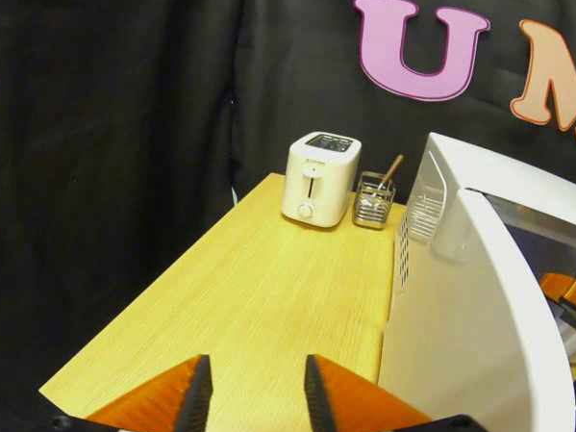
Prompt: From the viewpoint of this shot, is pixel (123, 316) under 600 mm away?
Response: Yes.

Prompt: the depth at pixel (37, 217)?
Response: 14 in.

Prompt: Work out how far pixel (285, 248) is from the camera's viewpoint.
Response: 20 in.

